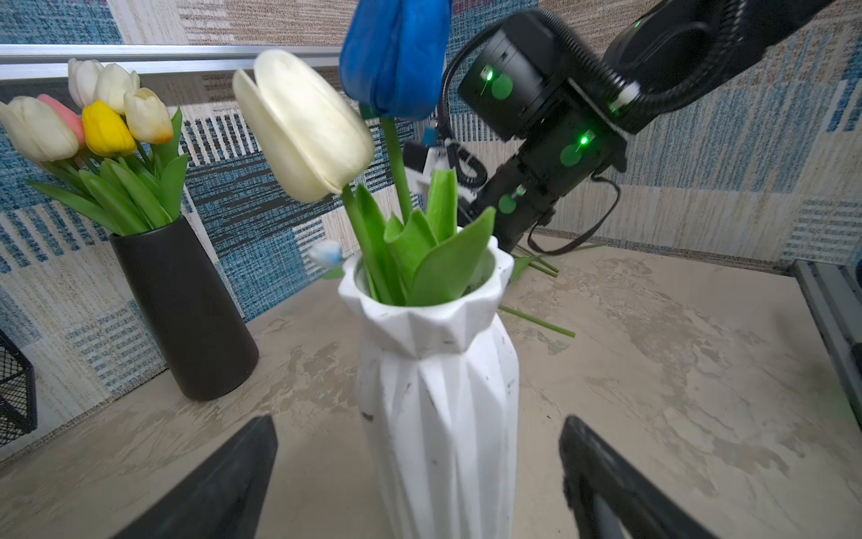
Which side of the pink tulip at pixel 61,109 do I nudge, left or right, so it ends up closer to the middle of the image? Format: JSON
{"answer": "left"}

Which of the two gets the larger horizontal pixel coordinate, the white tulip at pixel 312,135 or the pink tulip at pixel 61,109? Format: JSON
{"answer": "the white tulip"}

In a camera coordinate system whose z axis points into the scene, would the black vase at pixel 208,346 sit at a higher z than the white tulip at pixel 312,135? Format: JSON
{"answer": "yes"}

Suppose the picture is spun 180°: on which side of the black vase at pixel 208,346 does the white vase at pixel 438,358 land, left or right? Format: JSON
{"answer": "left"}

If the picture were rotated 90 degrees to the left, would the black vase at pixel 208,346 sit below or above the white vase at pixel 438,358? Format: JSON
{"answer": "below"}

